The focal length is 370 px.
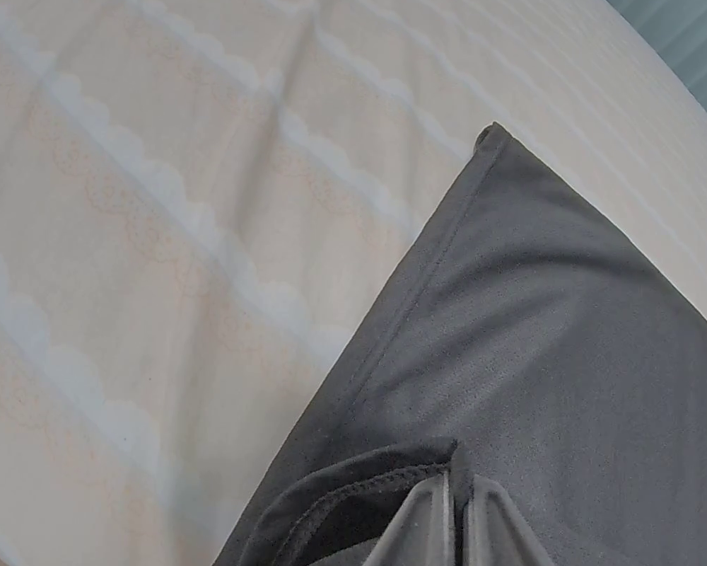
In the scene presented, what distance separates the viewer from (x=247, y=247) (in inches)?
6.16

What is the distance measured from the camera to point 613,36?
56.0 centimetres

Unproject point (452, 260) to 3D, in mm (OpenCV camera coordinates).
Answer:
(49, -12, 180)

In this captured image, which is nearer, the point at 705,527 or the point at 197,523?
the point at 197,523

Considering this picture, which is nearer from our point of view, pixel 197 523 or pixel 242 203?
pixel 197 523

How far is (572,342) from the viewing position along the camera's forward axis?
179mm

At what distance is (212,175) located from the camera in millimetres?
164

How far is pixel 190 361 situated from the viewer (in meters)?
0.13

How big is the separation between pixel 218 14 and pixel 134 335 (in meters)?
0.20

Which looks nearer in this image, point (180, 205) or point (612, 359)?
point (180, 205)

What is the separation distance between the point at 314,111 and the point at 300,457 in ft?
0.56

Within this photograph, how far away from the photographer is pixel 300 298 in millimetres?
156

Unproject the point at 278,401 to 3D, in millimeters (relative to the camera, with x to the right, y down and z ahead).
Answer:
(-30, 44, 138)

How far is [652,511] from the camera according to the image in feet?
0.49

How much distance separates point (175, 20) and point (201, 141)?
0.10 m

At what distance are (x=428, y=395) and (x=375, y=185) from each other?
10.9cm

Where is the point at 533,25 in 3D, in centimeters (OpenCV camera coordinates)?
(21.0, -33.8, 37.4)

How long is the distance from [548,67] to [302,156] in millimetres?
329

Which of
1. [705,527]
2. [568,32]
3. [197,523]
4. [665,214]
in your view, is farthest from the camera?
[568,32]

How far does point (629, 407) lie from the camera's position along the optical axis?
17.4 centimetres

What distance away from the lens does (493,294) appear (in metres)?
0.18

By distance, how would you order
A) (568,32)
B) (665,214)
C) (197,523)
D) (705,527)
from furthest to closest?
1. (568,32)
2. (665,214)
3. (705,527)
4. (197,523)

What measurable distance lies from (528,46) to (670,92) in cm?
61.9
